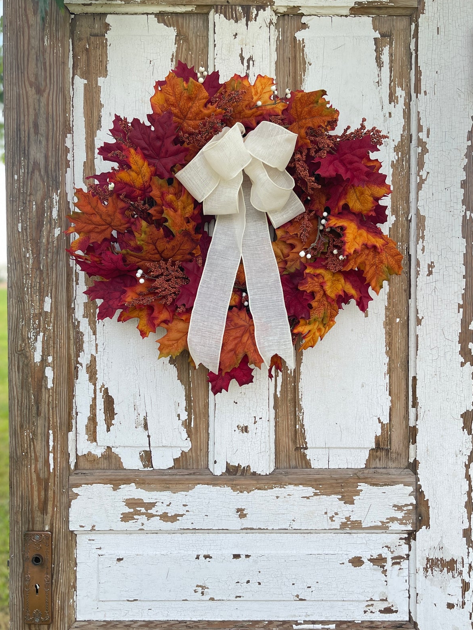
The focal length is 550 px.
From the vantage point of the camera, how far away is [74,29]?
4.78ft

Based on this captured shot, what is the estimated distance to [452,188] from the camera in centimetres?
143

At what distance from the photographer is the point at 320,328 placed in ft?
4.42

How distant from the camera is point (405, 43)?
1455 millimetres

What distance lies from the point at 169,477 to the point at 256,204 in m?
0.72

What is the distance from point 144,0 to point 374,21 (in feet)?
1.92

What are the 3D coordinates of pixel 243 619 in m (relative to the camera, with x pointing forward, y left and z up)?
(1.39, -0.02, -0.79)

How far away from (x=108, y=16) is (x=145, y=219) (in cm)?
56

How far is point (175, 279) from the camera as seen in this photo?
4.43 ft

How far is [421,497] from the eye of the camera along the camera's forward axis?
1404 mm

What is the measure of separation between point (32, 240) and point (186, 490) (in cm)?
75

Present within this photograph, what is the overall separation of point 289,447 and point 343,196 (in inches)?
25.3

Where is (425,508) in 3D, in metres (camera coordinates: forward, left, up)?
(1.40, -0.49, -0.50)

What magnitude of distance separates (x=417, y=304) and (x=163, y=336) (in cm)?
66

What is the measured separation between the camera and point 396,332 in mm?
1444

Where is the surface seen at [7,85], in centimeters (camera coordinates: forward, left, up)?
(144, 58, 58)

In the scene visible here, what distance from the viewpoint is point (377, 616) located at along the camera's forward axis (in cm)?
139

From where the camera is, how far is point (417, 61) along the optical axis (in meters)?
1.45
